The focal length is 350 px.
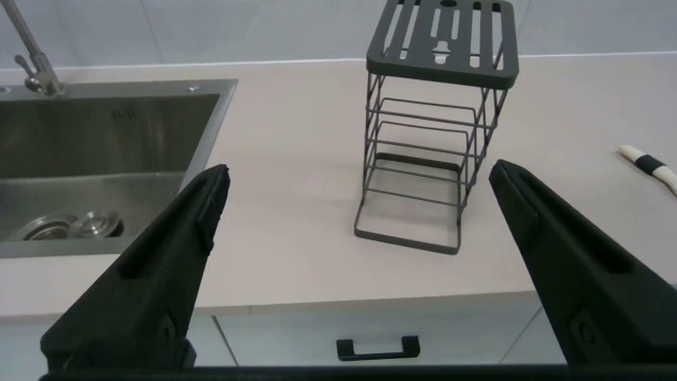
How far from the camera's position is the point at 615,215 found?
40.4 cm

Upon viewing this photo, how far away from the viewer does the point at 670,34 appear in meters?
0.78

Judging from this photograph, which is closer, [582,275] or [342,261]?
[582,275]

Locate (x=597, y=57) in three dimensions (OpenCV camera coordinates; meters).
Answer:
(0.590, -0.316, 0.771)

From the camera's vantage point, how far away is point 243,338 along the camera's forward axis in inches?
15.38

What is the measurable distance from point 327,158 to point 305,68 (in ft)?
1.03

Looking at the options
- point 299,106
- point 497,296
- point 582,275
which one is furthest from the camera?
point 299,106

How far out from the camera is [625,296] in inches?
2.87

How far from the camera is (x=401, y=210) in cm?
40.3

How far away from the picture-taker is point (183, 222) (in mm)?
96

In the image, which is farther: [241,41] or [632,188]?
[241,41]

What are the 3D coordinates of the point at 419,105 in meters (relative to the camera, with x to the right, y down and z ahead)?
(0.143, -0.157, 0.587)

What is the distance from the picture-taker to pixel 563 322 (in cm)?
9.1

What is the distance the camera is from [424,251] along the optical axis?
0.36 metres

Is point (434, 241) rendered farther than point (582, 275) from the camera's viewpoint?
Yes

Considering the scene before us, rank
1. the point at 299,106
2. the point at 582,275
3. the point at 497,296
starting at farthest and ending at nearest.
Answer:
the point at 299,106 > the point at 497,296 > the point at 582,275

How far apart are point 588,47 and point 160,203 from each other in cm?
97.7

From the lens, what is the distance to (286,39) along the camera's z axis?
0.71 metres

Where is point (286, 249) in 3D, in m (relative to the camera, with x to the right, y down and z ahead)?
(-0.052, 0.054, 0.364)

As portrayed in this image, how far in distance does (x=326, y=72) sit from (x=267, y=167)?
1.055ft

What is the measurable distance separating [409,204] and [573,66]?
1.984ft

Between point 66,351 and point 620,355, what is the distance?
0.356 ft

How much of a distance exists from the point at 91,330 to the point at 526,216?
11.4cm
